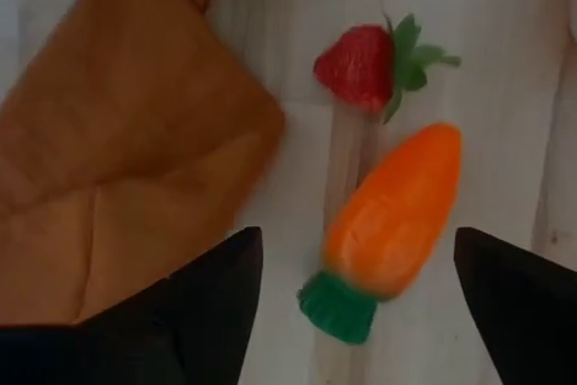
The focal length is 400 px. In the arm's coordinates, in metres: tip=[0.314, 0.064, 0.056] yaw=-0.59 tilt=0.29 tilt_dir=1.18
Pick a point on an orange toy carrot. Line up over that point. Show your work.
Orange toy carrot: at (389, 224)
Where the gripper would land: (359, 227)
Offset right in the image: about 0.010 m
Offset up in the image: about 0.001 m
Image right, in the arm's axes = (cos(yaw), sin(yaw)) = (cos(-0.59), sin(-0.59)) = (0.831, -0.556)
Image up, in the arm's axes = (-sin(yaw), cos(yaw)) = (0.556, 0.831)
Move = offset right * image right + offset up * image up = 0.010 * (0.831, -0.556) + 0.001 * (0.556, 0.831) = (0.009, -0.005) m
Target = tip + move = (0.314, 0.064) + (0.009, -0.005) = (0.323, 0.059) m
Length of the move = sqrt(0.009^2 + (-0.005)^2) = 0.010 m
Lined up before the move (within 0.02 m)? 0.010 < 0.02, so yes
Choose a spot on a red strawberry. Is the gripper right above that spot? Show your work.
Red strawberry: at (353, 67)
Where the gripper would land: (359, 227)
Offset right in the image: about -0.002 m
Offset up in the image: about 0.057 m
Image right, in the arm's axes = (cos(yaw), sin(yaw)) = (cos(-0.59), sin(-0.59)) = (0.831, -0.556)
Image up, in the arm's axes = (-sin(yaw), cos(yaw)) = (0.556, 0.831)
Move = offset right * image right + offset up * image up = -0.002 * (0.831, -0.556) + 0.057 * (0.556, 0.831) = (0.030, 0.048) m
Target = tip + move = (0.314, 0.064) + (0.030, 0.048) = (0.344, 0.112) m
Length of the move = sqrt(0.030^2 + 0.048^2) = 0.057 m
Lined up (within 0.02 m)? 0.057 >= 0.02, so no
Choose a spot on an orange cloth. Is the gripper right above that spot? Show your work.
Orange cloth: at (94, 193)
Where the gripper would land: (359, 227)
Offset right in the image: about -0.101 m
Offset up in the image: about 0.011 m
Image right, in the arm's axes = (cos(yaw), sin(yaw)) = (cos(-0.59), sin(-0.59)) = (0.831, -0.556)
Image up, in the arm's axes = (-sin(yaw), cos(yaw)) = (0.556, 0.831)
Move = offset right * image right + offset up * image up = -0.101 * (0.831, -0.556) + 0.011 * (0.556, 0.831) = (-0.078, 0.065) m
Target = tip + move = (0.314, 0.064) + (-0.078, 0.065) = (0.236, 0.129) m
Length of the move = sqrt((-0.078)^2 + 0.065^2) = 0.102 m
Lined up (within 0.02 m)? 0.102 >= 0.02, so no
